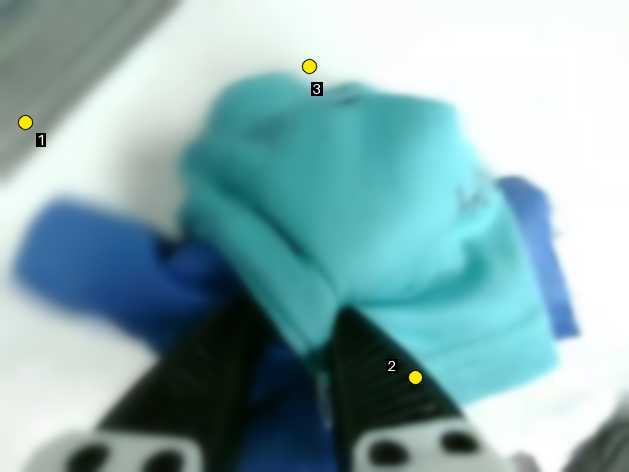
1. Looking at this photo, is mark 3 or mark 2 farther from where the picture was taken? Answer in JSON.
{"answer": "mark 3"}
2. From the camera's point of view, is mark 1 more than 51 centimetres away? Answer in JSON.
{"answer": false}
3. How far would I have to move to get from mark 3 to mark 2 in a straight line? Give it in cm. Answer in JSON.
{"answer_cm": 30.2}
